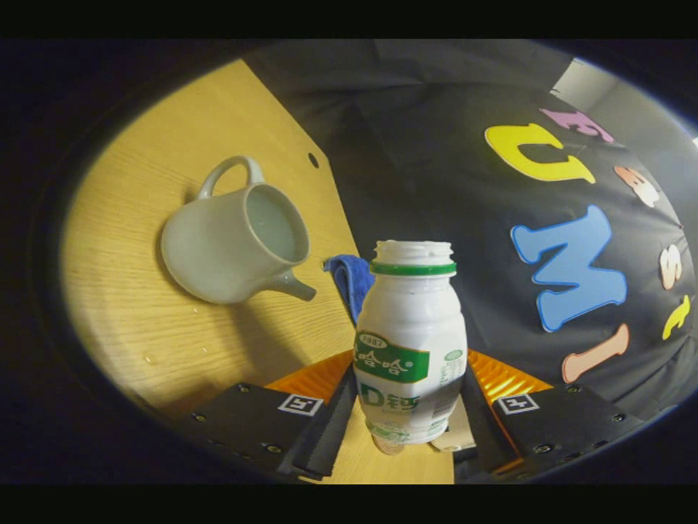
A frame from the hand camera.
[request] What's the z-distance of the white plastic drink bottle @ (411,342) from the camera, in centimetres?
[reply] ~8.5 centimeters
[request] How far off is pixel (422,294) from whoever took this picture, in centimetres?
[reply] ~9.0 centimeters
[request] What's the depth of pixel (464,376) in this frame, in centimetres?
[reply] ~9.5 centimeters
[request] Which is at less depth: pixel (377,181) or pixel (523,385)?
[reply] pixel (523,385)
